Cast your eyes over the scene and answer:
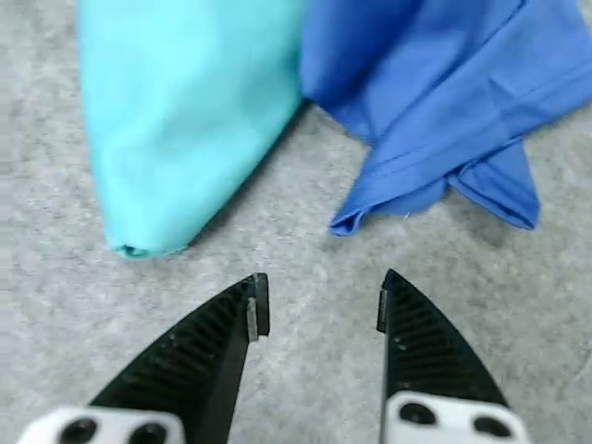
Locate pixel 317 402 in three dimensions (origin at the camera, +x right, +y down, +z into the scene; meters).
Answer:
(0.018, 0.097, 0.222)

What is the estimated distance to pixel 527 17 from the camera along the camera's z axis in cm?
17.7

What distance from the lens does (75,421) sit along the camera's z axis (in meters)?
0.07

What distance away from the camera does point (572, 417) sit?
221 millimetres

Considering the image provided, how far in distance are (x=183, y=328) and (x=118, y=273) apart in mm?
125

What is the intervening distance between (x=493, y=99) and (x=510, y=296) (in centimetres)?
10.0

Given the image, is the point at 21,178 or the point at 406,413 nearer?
the point at 406,413

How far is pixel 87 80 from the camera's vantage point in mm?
169

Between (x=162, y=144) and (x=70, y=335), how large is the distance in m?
0.12

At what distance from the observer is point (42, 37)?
0.20 metres

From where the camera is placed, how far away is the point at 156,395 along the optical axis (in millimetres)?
84

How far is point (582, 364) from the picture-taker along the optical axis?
8.56 inches

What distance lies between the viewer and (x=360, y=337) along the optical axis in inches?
8.56

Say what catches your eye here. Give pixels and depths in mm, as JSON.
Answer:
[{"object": "cyan shirt", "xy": [177, 120], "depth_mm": 169}, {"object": "blue shirt", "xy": [434, 102], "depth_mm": 175}]

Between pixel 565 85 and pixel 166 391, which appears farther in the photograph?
pixel 565 85

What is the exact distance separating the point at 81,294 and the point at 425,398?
0.622 ft

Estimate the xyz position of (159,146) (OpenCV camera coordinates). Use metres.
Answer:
(-0.050, -0.029, 0.171)
